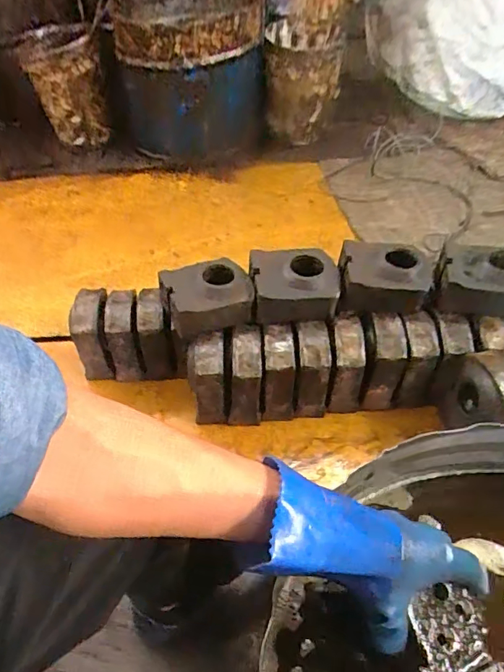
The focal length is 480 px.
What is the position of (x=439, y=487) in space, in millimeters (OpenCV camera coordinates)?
(245, 201, 610)

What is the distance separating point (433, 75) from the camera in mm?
2333

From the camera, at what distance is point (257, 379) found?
3.321 ft

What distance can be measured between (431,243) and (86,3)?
6.235 feet

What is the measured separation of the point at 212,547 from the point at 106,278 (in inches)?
45.08

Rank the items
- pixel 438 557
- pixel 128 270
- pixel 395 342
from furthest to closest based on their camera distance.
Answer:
pixel 128 270, pixel 395 342, pixel 438 557

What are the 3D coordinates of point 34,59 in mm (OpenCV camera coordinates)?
(-873, -1043, 2189)

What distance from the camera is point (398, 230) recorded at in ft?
5.792

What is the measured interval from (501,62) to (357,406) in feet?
5.432

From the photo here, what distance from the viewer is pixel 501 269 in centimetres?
110.9

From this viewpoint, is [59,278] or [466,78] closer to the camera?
[59,278]

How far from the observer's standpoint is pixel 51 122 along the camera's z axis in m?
2.278

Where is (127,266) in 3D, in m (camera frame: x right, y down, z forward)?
(-0.410, -0.202, 1.646)

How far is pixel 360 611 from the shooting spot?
46.8 cm

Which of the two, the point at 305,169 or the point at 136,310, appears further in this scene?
the point at 305,169

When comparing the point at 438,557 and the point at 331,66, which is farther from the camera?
the point at 331,66

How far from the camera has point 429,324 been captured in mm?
1089

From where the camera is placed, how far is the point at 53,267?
1.689m

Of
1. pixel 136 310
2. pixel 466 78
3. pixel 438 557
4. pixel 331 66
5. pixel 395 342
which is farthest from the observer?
pixel 466 78

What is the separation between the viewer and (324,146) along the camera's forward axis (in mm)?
2214

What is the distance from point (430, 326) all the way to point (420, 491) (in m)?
0.549

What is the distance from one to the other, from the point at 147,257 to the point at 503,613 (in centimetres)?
144.8

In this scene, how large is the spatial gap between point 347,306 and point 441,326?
0.655ft
